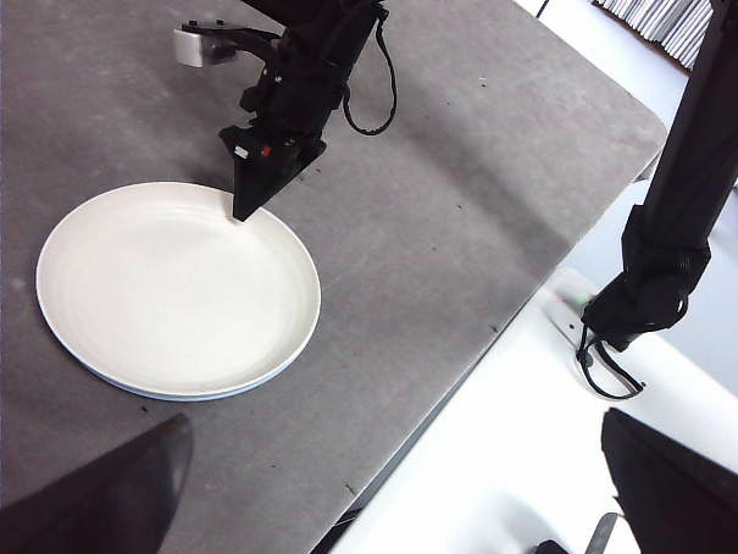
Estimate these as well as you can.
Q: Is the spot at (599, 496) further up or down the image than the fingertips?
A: down
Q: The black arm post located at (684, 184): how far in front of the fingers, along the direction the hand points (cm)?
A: approx. 37.3 cm
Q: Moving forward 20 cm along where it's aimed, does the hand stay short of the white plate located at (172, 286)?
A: yes
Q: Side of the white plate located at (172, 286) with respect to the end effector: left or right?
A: left
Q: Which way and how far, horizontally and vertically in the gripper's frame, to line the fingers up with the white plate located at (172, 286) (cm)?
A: left: 18.8 cm and down: 8.3 cm
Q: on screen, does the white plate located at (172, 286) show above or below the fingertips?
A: above
